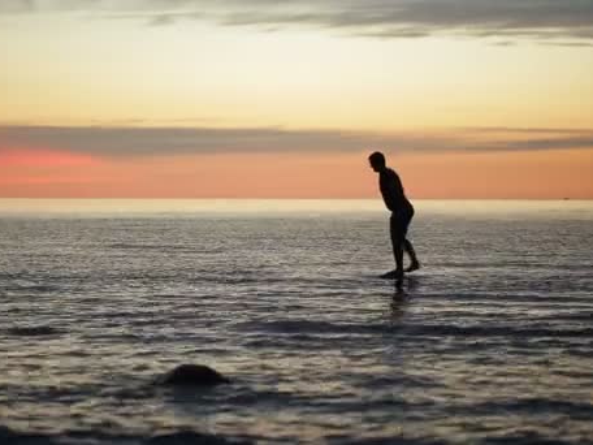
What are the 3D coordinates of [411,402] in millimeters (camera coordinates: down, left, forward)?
(2005, -1281, 9709)

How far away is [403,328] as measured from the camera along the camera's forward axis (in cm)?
1443

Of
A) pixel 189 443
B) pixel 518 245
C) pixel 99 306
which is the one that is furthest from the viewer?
pixel 518 245

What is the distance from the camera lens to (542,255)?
32.0m

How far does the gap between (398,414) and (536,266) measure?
19037 millimetres

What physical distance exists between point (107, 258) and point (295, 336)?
771 inches

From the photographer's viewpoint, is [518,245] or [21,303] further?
[518,245]

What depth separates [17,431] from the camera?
867 centimetres

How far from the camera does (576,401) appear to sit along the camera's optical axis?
977cm

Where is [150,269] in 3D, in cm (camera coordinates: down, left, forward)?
(146, 448, 2657)

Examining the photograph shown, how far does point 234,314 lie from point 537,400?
757cm

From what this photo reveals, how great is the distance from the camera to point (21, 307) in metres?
17.4

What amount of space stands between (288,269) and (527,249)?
46.8 ft

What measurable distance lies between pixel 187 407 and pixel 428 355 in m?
4.14

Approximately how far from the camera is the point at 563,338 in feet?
44.7

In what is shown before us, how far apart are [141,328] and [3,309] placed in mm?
4086

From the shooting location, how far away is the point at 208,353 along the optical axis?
12468mm

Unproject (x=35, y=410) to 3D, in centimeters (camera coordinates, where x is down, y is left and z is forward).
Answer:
(205, 284, 942)

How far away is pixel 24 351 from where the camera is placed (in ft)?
41.4

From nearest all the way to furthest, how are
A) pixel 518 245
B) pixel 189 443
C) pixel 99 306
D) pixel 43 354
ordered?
1. pixel 189 443
2. pixel 43 354
3. pixel 99 306
4. pixel 518 245

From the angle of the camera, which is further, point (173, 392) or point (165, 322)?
point (165, 322)

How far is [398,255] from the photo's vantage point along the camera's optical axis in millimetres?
20994

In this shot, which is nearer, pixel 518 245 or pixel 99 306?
pixel 99 306
